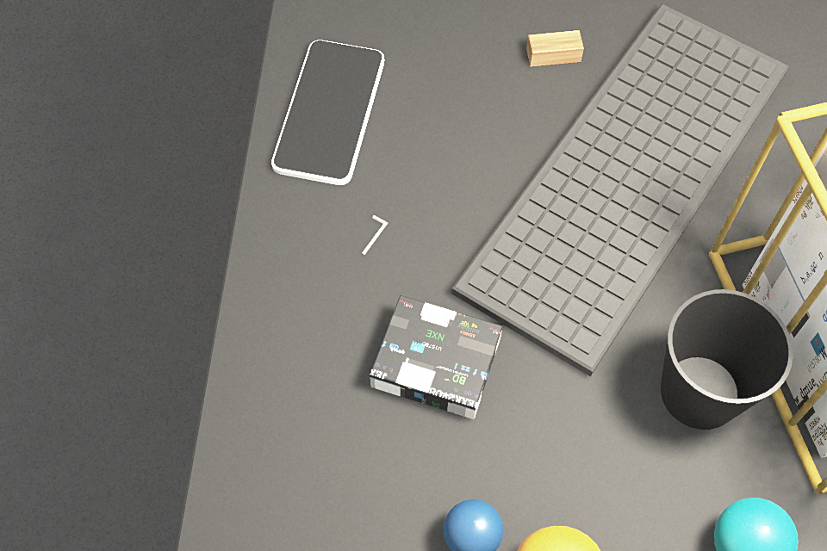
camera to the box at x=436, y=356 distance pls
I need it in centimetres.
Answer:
~85.1 centimeters
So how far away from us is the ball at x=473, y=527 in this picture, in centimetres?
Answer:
~77.5 centimeters
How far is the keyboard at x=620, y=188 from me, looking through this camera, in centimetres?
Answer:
~93.4 centimeters
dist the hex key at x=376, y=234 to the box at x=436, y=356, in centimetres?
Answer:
~13.3 centimeters
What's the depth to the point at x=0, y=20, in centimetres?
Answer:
~192.4 centimeters
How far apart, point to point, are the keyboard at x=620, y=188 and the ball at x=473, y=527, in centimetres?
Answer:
~32.3 centimeters
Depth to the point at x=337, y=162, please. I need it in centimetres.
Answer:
~95.4 centimeters
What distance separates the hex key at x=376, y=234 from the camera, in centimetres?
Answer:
~92.8 centimeters
